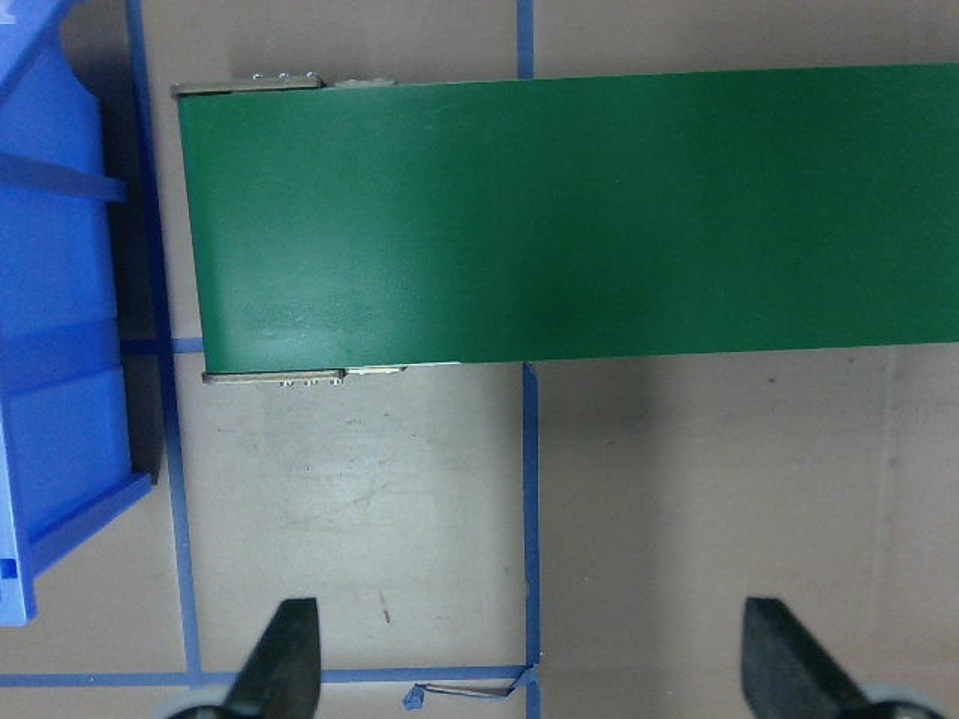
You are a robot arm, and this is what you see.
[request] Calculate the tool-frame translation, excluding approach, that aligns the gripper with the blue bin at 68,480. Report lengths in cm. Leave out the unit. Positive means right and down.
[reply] [-24.8, 3.5]
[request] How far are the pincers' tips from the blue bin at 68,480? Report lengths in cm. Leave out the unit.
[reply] 33.7
